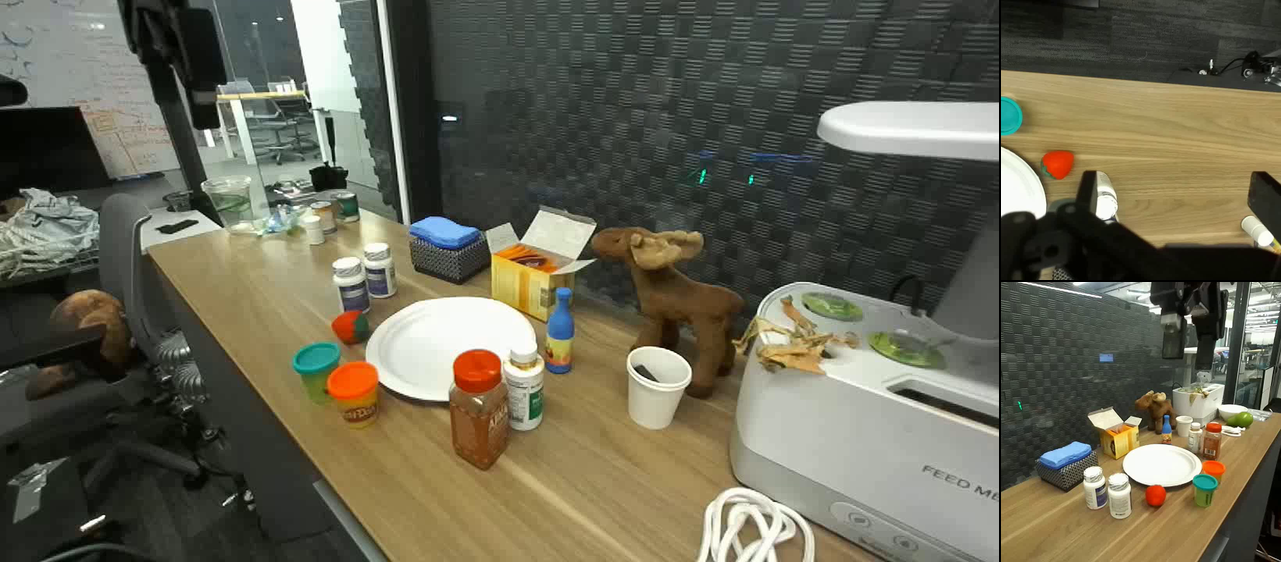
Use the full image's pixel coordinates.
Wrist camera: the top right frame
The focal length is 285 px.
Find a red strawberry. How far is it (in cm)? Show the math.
Pixel: (1058, 164)
Opposite edges: (1041, 164), (1073, 164)
Span in pixels = 1073 - 1041 = 32 px
Actual span ≈ 4.6 cm
Depth = focal length * actual span / span in pixels = 285 * 4.6 / 32 = 41.0 cm
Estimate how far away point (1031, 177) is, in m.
0.436
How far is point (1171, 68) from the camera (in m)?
1.552
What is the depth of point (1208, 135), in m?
0.498
